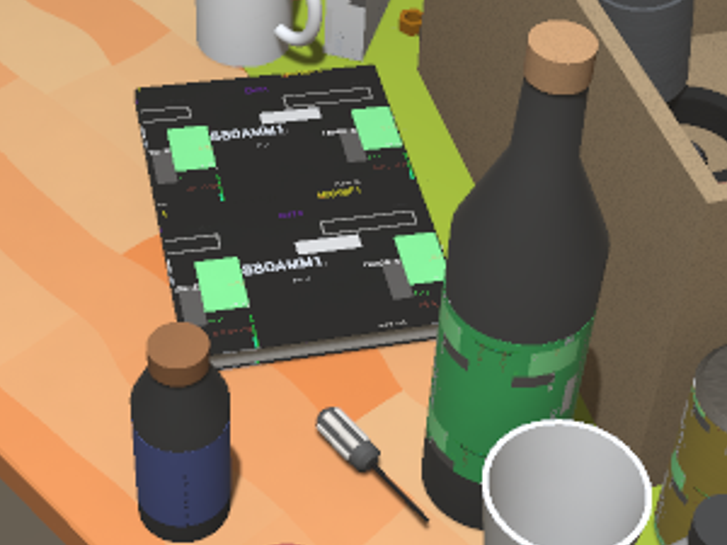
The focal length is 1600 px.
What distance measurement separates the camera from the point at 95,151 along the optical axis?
1056mm

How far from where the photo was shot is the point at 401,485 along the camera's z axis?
0.880m

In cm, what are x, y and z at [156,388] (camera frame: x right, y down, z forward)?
(-10.0, 5.6, 77.8)

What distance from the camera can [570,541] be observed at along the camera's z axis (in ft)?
2.728

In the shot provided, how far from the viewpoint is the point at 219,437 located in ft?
2.627

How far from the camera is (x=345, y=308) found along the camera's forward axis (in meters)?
0.947

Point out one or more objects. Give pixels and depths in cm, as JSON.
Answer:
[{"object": "cup", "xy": [558, 509], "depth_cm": 82.2}, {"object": "book", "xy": [289, 214], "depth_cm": 100.0}]

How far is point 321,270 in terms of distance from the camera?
0.968 meters

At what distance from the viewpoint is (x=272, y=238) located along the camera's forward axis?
0.984 metres

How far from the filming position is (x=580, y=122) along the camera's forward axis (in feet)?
2.266
